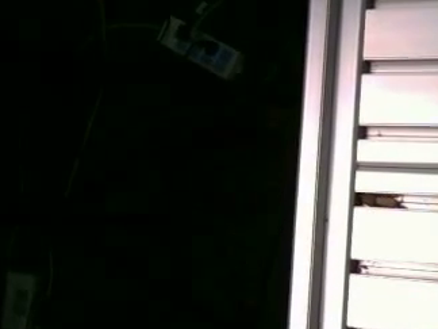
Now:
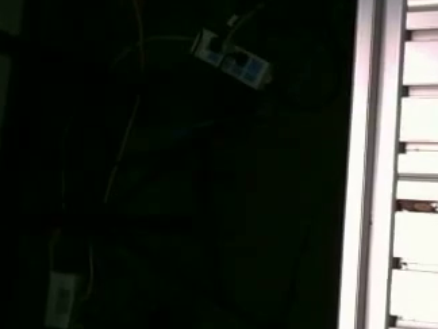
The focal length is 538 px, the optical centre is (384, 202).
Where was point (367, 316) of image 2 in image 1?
[321, 326]
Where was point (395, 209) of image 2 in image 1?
[354, 203]
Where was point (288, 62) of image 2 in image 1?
[260, 52]
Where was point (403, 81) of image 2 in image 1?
[364, 56]
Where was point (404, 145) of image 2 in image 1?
[365, 129]
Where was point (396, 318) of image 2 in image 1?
out of view
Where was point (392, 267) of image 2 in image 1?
[350, 271]
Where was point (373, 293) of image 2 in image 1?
[328, 300]
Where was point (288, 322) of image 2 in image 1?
[259, 325]
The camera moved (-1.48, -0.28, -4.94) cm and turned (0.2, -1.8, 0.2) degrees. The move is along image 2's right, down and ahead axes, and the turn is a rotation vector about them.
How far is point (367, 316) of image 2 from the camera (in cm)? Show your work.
Match in image 1: (321, 326)
Lens distortion: small
Corrected for the turn = (321, 326) rotated by (-0.2, 1.8, -0.2) degrees = (338, 328)
Parallax in x = 338 - 367 = -29 px
Pixels from centre = 338 - 384 = -46 px
Depth = (focal length × move right - pixels from centre × move ahead) / parallax = (538 × (-1.48) - (-46) × (-4.94)) / (-29) = (-796.24 - 227.24) / (-29) = -1023.48 / (-29) = 35.3 cm
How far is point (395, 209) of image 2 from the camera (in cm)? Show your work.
Match in image 1: (354, 203)
Lens distortion: small
Corrected for the turn = (354, 203) rotated by (-0.2, 1.8, -0.2) degrees = (371, 205)
Parallax in x = 371 - 395 = -24 px
Pixels from centre = 371 - 384 = -13 px
Depth = (focal length × move right - pixels from centre × move ahead) / parallax = (538 × (-1.48) - (-13) × (-4.94)) / (-24) = (-796.24 - 64.22) / (-24) = -860.46 / (-24) = 35.9 cm
